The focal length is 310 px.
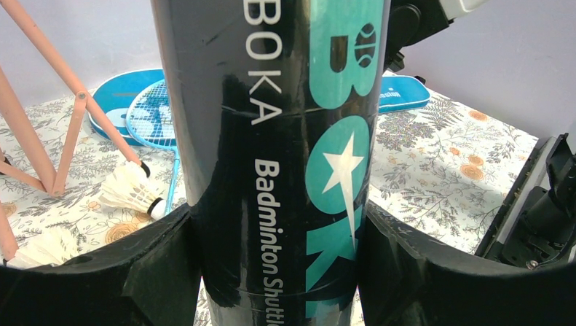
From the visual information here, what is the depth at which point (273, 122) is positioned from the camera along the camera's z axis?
7.1 centimetres

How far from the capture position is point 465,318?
5.5 cm

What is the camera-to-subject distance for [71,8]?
55.1 cm

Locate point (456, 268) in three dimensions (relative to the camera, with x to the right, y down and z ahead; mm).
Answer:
(35, 22, 65)

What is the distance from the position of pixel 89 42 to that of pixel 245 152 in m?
0.680

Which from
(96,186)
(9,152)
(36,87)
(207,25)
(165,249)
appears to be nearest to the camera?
(207,25)

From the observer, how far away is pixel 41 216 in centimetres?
39.9

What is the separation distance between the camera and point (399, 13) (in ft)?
1.027

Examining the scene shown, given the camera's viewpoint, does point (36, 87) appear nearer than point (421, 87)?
Yes

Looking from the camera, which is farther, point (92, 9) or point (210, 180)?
point (92, 9)

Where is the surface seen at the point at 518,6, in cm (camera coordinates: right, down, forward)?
(45.2, -30.6, 60.6)

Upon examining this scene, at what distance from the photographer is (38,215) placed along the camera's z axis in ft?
1.308

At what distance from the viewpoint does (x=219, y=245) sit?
0.092 metres

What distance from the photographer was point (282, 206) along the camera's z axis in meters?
0.081

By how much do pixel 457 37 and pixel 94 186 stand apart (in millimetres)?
776

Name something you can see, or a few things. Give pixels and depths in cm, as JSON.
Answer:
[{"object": "black lettered tube", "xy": [285, 130], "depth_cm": 7.2}]

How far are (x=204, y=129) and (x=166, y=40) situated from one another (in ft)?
0.073
